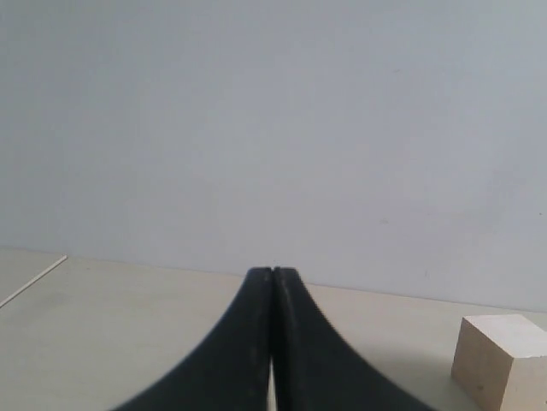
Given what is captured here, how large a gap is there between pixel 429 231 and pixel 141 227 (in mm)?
472

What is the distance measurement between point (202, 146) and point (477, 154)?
16.49 inches

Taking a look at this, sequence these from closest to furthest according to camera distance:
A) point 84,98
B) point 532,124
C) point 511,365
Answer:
point 511,365
point 532,124
point 84,98

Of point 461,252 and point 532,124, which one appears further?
point 461,252

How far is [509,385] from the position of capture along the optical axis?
427 millimetres

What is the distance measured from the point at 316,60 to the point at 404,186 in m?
0.235

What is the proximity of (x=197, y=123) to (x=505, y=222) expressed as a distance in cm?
50.2

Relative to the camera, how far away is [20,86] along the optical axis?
66.7cm

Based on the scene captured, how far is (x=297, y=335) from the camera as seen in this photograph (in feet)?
0.267

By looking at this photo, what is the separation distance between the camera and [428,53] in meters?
0.605

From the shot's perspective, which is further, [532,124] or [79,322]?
[532,124]

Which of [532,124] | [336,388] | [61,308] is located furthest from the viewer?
[532,124]

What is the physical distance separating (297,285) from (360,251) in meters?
0.608

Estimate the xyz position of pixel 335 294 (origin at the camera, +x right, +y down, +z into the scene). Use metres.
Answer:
(0.103, 0.174, 0.683)

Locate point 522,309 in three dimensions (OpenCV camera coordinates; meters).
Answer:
(0.408, 0.200, 0.692)

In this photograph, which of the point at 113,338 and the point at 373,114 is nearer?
the point at 113,338

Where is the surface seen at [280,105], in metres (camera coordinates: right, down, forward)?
(0.014, -0.123, 0.641)

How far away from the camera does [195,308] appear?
602mm

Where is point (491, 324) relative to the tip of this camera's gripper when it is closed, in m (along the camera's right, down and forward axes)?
(0.247, 0.124, 0.361)

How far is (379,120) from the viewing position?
0.635 meters

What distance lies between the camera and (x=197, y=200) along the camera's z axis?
692 mm

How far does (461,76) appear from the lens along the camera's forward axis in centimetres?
60.9

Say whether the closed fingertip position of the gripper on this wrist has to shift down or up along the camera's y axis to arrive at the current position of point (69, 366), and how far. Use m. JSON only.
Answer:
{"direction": "down", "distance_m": 0.164}

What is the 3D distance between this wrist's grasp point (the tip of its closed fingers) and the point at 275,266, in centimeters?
59.8

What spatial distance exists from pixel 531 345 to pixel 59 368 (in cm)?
50.1

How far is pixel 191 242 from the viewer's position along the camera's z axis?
2.336 ft

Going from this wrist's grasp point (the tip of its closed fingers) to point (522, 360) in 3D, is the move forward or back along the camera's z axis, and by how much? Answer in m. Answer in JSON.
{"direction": "forward", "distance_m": 0.301}
